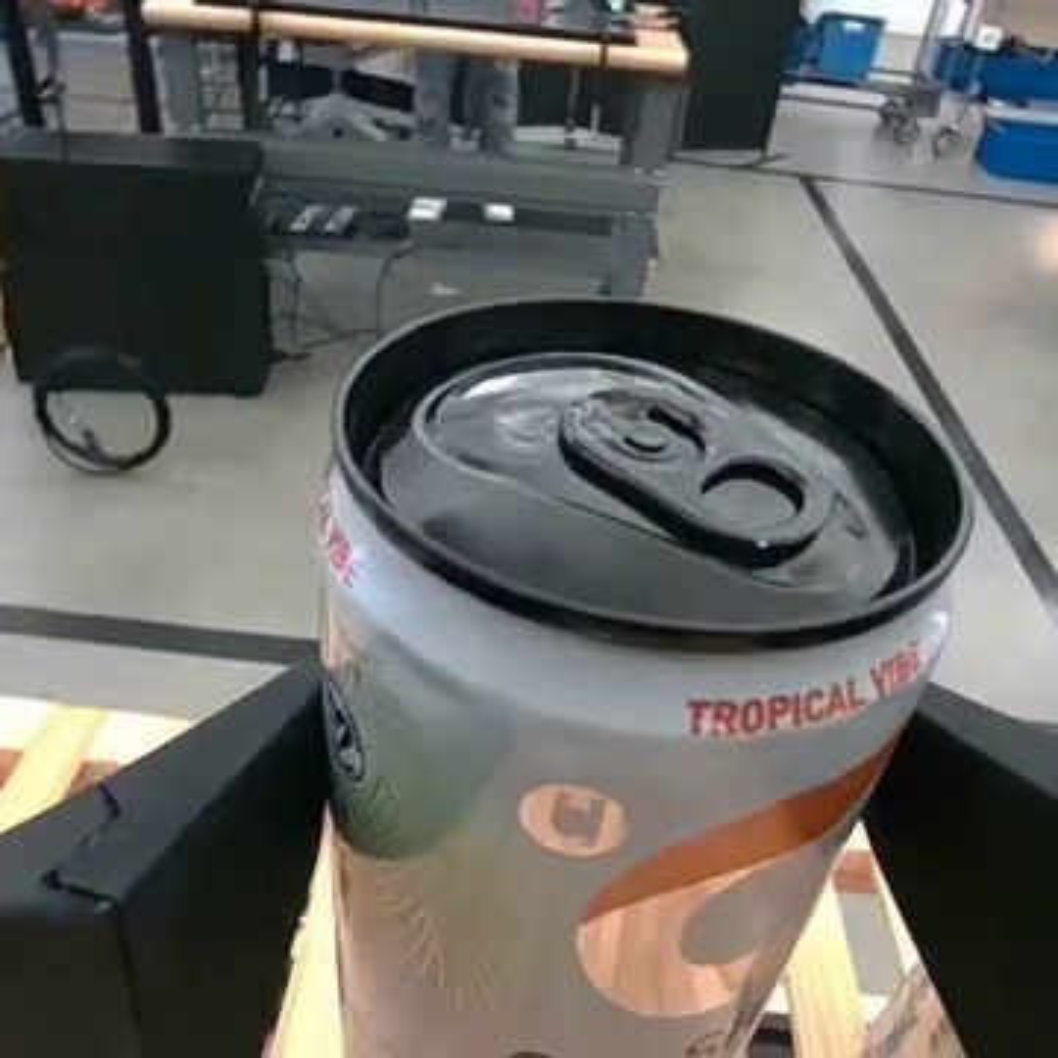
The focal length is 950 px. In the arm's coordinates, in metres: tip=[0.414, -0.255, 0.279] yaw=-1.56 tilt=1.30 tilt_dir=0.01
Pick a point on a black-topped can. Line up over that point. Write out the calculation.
Black-topped can: pixel (639, 733)
Going straight down, the gripper lands at: (599, 697)
Offset right in the picture: about -0.001 m
Offset up in the picture: about -0.028 m
Picture right, in the arm's axes = (cos(yaw), sin(yaw)) = (cos(-1.56), sin(-1.56)) = (0.011, -1.000)
Picture up, in the arm's axes = (-sin(yaw), cos(yaw)) = (1.000, 0.011)
Move = offset right * picture right + offset up * picture up = -0.001 * (0.011, -1.000) + (-0.028) * (1.000, 0.011) = (-0.028, 0.001) m
Goal = tip + move = (0.414, -0.255) + (-0.028, 0.001) = (0.386, -0.254) m
Length of the move = sqrt((-0.028)^2 + 0.001^2) = 0.028 m
Lined up before the move (within 0.02 m)? 0.028 >= 0.02, so no
